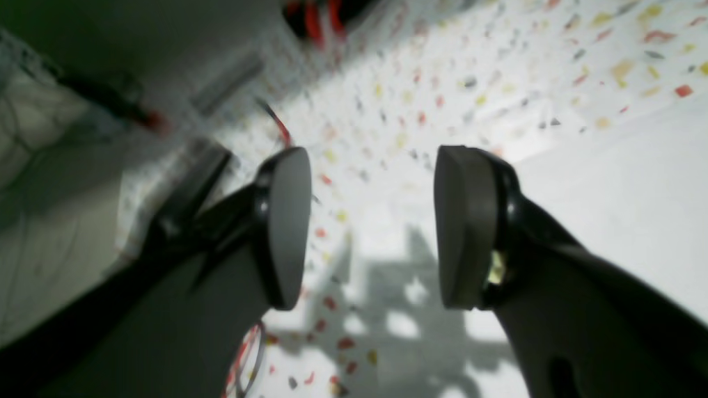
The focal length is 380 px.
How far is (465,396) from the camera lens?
0.248 m

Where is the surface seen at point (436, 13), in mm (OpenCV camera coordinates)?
(91, -204, 410)

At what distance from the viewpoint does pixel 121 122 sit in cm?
58.5

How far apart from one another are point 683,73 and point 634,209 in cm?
11.8

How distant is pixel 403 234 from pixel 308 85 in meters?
0.232

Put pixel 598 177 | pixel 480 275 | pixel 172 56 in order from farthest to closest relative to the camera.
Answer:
pixel 172 56, pixel 598 177, pixel 480 275

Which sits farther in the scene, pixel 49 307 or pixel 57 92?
pixel 57 92

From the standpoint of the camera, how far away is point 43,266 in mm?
517

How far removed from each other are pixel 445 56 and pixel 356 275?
0.774 ft

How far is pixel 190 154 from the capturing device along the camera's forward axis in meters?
0.491

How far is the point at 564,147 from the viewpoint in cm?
28.5

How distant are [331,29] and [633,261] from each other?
410 mm

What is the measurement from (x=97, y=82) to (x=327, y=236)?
1.349 ft

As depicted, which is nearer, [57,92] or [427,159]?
[427,159]

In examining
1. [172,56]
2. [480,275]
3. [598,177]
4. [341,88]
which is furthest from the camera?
[172,56]

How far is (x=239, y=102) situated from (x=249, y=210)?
441 mm

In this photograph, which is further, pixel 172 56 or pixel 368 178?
pixel 172 56

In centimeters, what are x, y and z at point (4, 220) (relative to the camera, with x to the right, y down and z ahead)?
(-52.8, 3.2, 60.8)

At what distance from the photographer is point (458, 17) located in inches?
15.47

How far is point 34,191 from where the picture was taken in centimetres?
60.6

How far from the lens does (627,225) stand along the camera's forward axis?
24.2 centimetres

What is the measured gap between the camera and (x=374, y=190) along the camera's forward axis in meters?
0.352

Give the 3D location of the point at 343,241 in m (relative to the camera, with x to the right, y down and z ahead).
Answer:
(-0.009, 0.039, 0.344)
